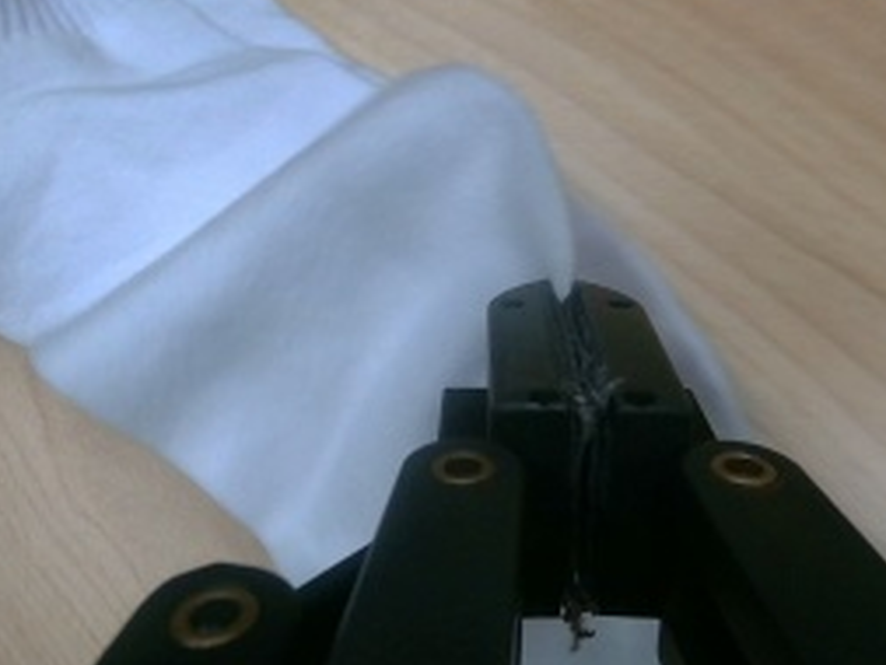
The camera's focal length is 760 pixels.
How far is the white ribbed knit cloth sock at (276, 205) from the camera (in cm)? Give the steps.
True size: about 8.9 cm
Opposite edges: (122, 429), (369, 72)
Size in pixels = sqrt((369 - 122)^2 + (429 - 72)^2) = 434 px
Depth = focal length * true size / size in pixels = 760 * 8.9 / 434 = 15.6 cm
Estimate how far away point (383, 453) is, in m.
0.133
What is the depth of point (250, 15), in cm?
17.6
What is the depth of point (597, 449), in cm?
8.1
